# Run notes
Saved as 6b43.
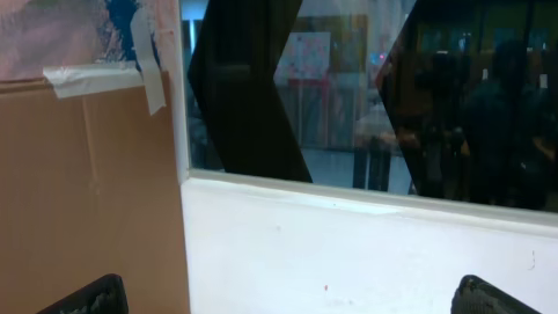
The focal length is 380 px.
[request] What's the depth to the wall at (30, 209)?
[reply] About 53.8 cm.
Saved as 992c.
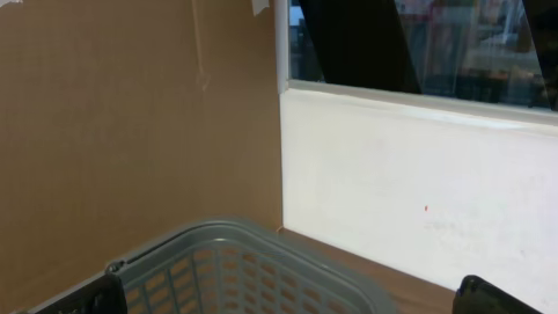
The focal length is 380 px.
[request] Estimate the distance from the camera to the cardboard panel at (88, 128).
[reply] About 50.6 cm.
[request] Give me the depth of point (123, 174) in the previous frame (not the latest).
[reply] About 69.1 cm.
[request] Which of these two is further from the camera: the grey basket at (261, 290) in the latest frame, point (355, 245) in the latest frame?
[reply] Point (355, 245) in the latest frame.
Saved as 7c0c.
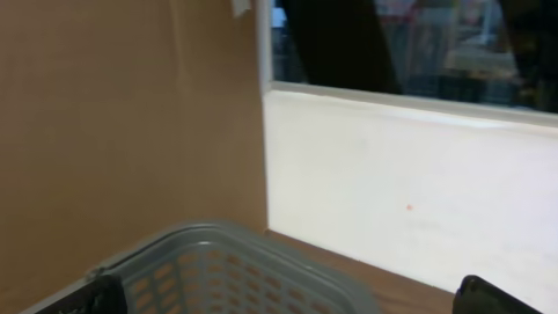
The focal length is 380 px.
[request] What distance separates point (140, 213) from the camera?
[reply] About 61.6 cm.
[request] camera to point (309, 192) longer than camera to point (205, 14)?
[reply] Yes.
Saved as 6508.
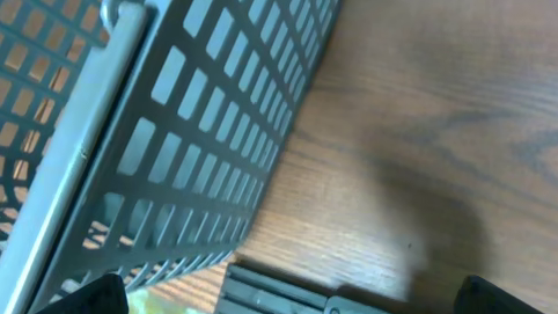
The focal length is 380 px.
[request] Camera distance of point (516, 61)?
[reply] About 35.1 cm.
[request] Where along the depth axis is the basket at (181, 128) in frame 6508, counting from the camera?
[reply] About 17.8 cm.
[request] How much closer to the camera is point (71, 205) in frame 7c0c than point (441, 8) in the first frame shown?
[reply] 10.0 cm.
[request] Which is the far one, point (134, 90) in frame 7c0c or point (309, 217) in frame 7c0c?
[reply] Point (309, 217) in frame 7c0c.
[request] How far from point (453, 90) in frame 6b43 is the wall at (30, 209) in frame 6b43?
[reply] About 68.7 cm.
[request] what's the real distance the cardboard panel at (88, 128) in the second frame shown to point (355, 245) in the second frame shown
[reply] About 60.8 cm.
